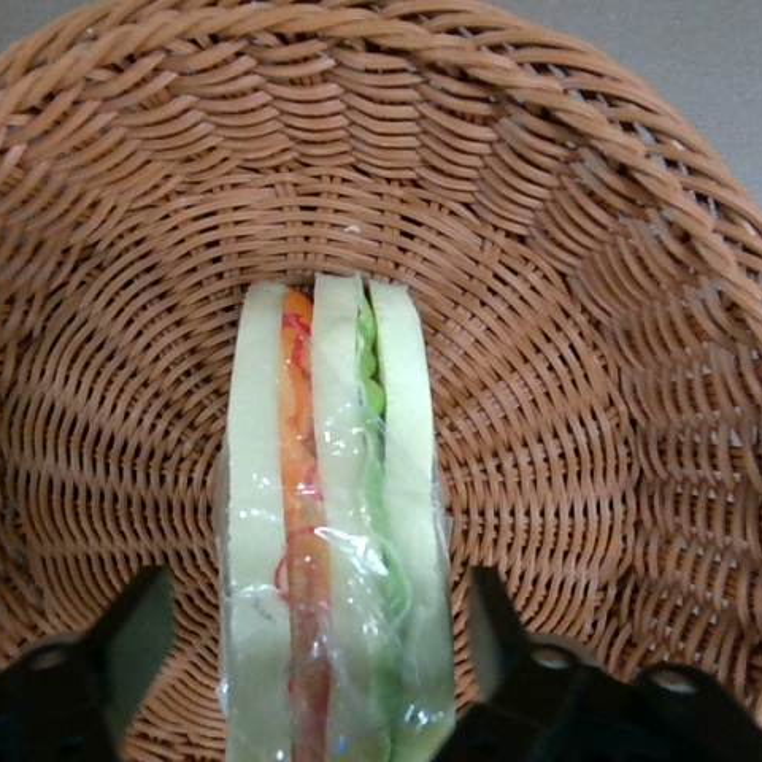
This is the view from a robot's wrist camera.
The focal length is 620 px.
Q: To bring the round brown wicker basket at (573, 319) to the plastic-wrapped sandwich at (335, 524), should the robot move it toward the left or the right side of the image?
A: Left
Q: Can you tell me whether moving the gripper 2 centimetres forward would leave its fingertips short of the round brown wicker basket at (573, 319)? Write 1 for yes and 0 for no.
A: 1
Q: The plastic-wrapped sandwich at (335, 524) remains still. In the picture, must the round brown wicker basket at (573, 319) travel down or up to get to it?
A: Down
